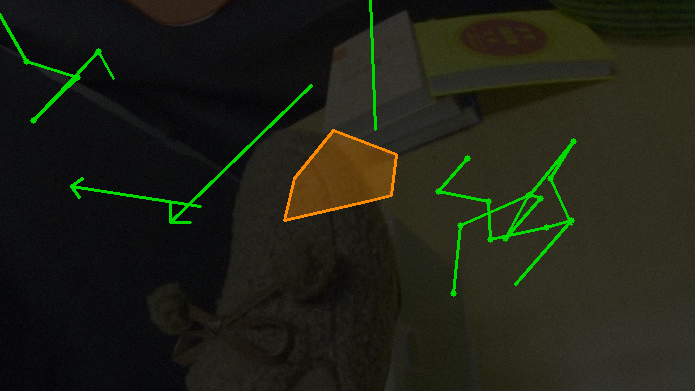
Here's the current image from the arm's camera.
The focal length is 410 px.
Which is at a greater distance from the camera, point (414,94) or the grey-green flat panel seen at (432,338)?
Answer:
Point (414,94)
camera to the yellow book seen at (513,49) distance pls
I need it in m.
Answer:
0.512 m
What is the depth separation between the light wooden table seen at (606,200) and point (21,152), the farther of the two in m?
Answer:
0.356 m
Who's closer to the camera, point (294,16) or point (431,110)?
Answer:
Point (431,110)
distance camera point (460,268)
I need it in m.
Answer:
0.475 m
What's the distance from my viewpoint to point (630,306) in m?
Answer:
0.318 m
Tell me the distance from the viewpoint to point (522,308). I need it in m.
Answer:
0.394 m
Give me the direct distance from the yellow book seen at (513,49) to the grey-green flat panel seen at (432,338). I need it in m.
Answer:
0.449 m
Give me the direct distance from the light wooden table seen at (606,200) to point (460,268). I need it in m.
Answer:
0.199 m
